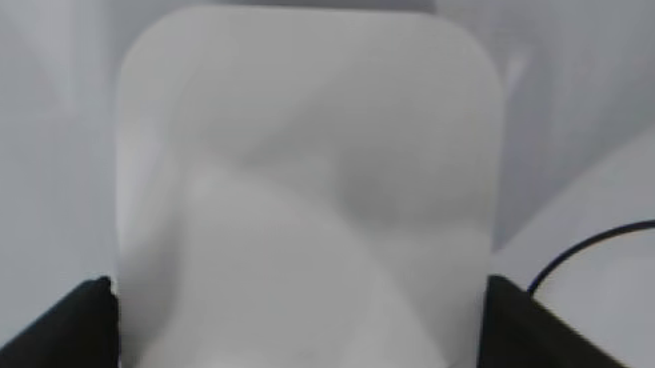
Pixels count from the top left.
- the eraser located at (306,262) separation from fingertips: 0.6 inches
